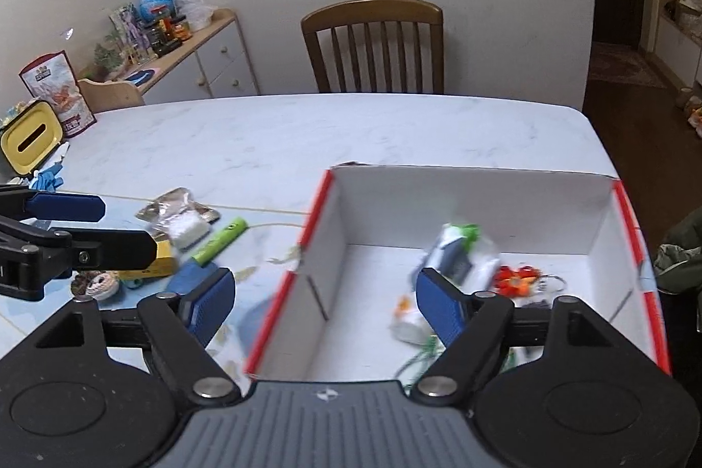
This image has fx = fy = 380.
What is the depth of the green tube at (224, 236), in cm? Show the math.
Actual size ≈ 8.2 cm
Endpoints: (195, 263), (244, 219)
Size in the image = sqrt((244 - 195)^2 + (263 - 219)^2) = 66 px
Depth = focal length * actual size / size in the image = 380 * 8.2 / 66 = 47.2 cm
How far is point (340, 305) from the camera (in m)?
0.365
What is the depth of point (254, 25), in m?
1.329
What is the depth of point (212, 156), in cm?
62.5
